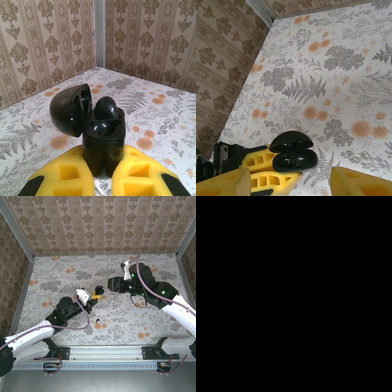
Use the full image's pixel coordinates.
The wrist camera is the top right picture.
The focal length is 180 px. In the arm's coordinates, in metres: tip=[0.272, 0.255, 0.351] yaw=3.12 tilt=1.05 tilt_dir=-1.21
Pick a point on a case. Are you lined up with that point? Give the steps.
Case: at (292, 159)
Going straight down, the gripper lands at: (384, 194)
Offset right in the image ≈ -0.045 m
Offset up in the image ≈ 0.027 m
Image right, in the arm's axes = (cos(yaw), sin(yaw)) = (cos(3.12), sin(3.12)) = (-1.000, 0.022)
Image up, in the arm's axes = (-sin(yaw), cos(yaw)) = (-0.022, -1.000)
Move = offset right × image right + offset up × image up = -0.045 × (-1.000, 0.022) + 0.027 × (-0.022, -1.000) = (0.044, -0.028) m
New position = tip + move = (0.272, 0.255) + (0.044, -0.028) = (0.316, 0.227) m
Length of the move = √(0.044² + (-0.028)²) = 0.052 m
Lined up (within 0.02 m)? 0.052 ≥ 0.02, so no
